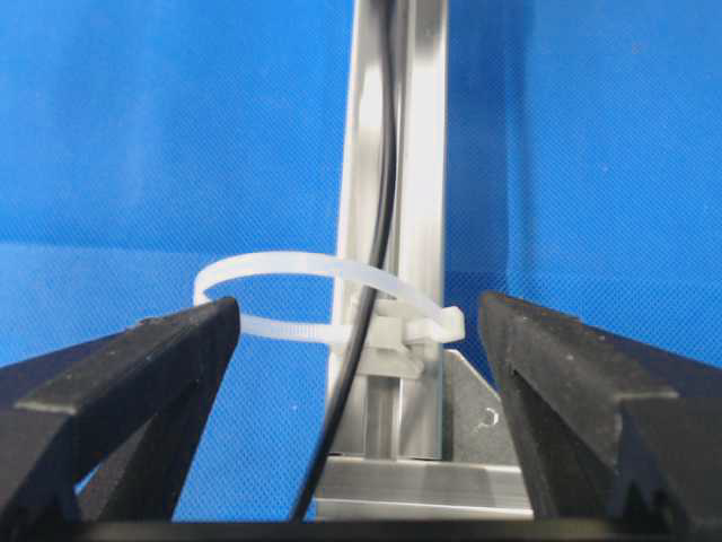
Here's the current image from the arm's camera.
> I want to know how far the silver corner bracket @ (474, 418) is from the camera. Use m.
0.191 metres
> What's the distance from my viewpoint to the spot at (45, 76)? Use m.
0.268 metres
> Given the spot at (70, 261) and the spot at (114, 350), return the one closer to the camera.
The spot at (114, 350)
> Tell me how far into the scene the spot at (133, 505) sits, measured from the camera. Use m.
0.112 metres
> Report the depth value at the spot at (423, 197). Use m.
0.214 metres
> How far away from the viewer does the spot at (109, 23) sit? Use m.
0.277 metres
